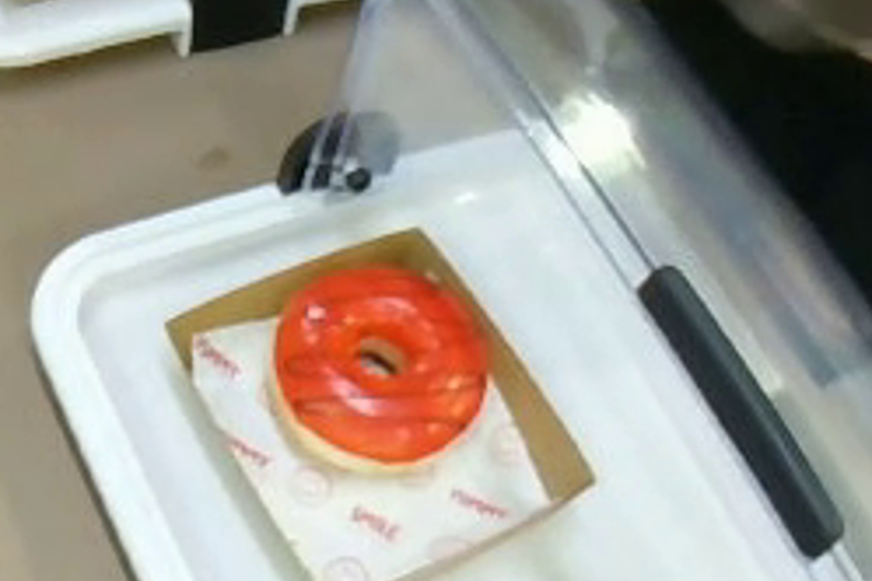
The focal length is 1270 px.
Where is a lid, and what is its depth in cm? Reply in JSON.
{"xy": [488, 47], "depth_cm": 41.0}
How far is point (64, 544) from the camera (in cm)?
49.9
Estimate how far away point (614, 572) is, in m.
0.520
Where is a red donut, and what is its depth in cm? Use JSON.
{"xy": [379, 355], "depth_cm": 52.3}
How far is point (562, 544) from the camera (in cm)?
52.3
